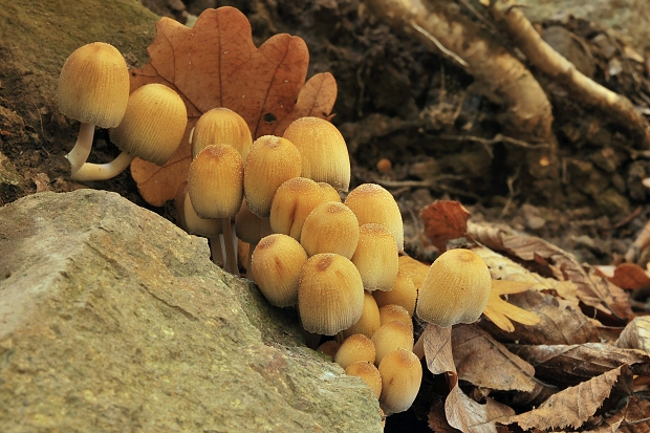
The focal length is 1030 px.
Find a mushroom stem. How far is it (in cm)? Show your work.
Pixel: (103, 169)
Edge pixels: (70, 178), (134, 157)
Size in the image = sqrt((134 - 70)^2 + (178 - 157)^2) = 67 px
True size: about 2.0 cm
Distance from the camera = focal length * true size / size in the image = 1030 * 2.0 / 67 = 30.7 cm
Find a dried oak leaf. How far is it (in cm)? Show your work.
Pixel: (228, 84)
Edge pixels: (131, 164), (307, 50)
Size in the image = sqrt((307 - 131)^2 + (164 - 50)^2) = 210 px
True size: about 6.9 cm
Distance from the camera = focal length * true size / size in the image = 1030 * 6.9 / 210 = 33.8 cm
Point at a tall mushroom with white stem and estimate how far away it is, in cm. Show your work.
Pixel: (92, 94)
Edge pixels: (77, 179), (103, 42)
Size in the image = sqrt((103 - 77)^2 + (179 - 42)^2) = 139 px
True size: about 3.9 cm
Distance from the camera = focal length * true size / size in the image = 1030 * 3.9 / 139 = 28.9 cm
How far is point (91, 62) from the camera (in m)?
0.28
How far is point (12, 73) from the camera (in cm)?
31.8
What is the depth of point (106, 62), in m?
0.28
